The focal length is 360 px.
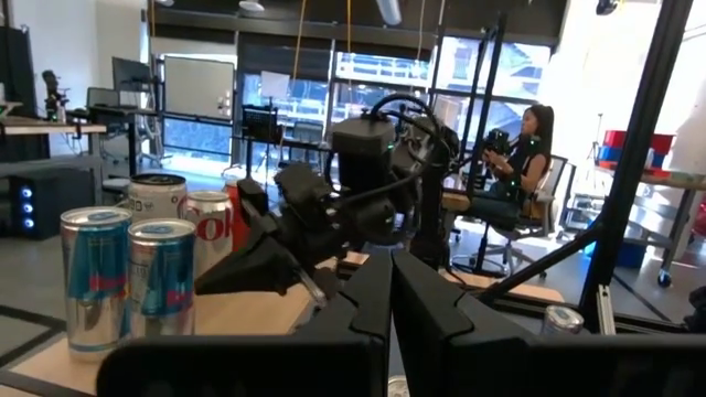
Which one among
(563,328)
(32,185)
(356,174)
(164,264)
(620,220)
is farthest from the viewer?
(32,185)

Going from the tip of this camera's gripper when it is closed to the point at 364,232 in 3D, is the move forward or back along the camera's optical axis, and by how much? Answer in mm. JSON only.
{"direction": "forward", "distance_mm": 246}

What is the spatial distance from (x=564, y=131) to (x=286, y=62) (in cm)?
305.4

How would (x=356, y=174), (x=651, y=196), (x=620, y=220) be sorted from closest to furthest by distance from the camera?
(x=356, y=174), (x=620, y=220), (x=651, y=196)

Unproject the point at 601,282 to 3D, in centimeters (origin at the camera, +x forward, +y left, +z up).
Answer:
(73.6, -51.1, -17.1)

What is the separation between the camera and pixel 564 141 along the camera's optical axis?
363.1 centimetres

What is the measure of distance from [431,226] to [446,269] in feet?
0.574

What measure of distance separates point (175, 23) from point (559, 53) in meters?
4.211

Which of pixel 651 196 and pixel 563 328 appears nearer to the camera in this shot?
pixel 563 328

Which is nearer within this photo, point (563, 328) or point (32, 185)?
point (563, 328)

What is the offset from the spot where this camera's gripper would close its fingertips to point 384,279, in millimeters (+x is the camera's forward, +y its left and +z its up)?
(-28, 4, 1)

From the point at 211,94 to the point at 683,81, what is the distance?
4.495 metres

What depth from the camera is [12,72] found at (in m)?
2.769

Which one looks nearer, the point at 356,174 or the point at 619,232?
the point at 356,174

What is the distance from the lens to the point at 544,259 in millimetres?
791

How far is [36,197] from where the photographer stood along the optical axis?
2606 mm

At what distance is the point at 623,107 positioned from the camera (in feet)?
10.871

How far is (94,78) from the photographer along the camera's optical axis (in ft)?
12.208

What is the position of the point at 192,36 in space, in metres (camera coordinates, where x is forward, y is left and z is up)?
(3.984, 1.847, 1.845)

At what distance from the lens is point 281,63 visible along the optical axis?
3979 mm

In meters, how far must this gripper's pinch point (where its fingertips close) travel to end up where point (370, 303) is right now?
0.041

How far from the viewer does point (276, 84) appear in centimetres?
394.9

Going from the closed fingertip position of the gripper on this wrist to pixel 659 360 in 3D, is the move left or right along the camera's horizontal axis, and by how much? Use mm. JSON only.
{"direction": "right", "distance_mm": 20}

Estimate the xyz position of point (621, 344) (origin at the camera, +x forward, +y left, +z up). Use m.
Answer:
(0.034, -0.026, -0.014)

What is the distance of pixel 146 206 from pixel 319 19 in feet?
13.336

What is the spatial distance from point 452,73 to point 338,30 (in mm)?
1348

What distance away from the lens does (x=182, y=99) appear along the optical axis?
3879 millimetres
